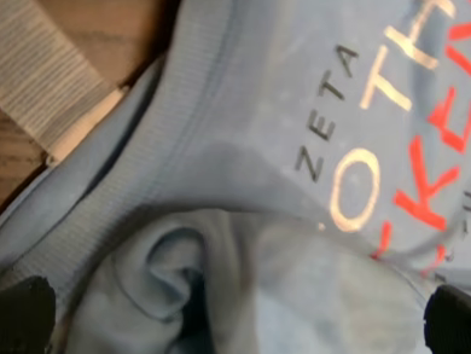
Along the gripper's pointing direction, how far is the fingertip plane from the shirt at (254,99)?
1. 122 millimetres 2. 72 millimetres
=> 2
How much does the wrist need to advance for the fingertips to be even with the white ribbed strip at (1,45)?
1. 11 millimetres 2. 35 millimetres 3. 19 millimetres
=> 2
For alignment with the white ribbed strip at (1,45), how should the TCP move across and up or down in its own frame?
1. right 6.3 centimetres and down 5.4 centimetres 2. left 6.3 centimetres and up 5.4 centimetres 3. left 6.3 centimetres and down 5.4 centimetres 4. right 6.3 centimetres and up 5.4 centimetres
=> 2
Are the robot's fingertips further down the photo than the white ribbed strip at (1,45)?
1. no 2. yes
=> 2
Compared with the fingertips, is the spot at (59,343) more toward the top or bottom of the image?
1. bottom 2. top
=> 1
